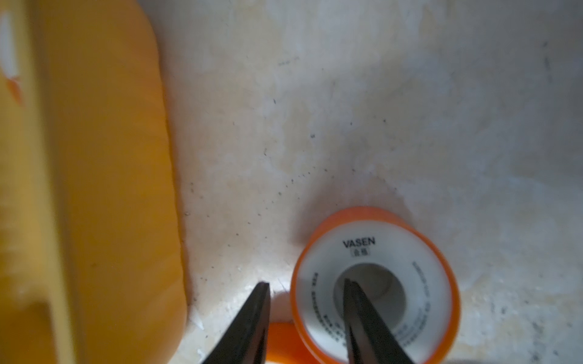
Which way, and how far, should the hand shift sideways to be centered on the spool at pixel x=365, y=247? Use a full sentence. The arm's lateral step to align the jaws with the spool at pixel x=365, y=247 is 2.8 cm right.
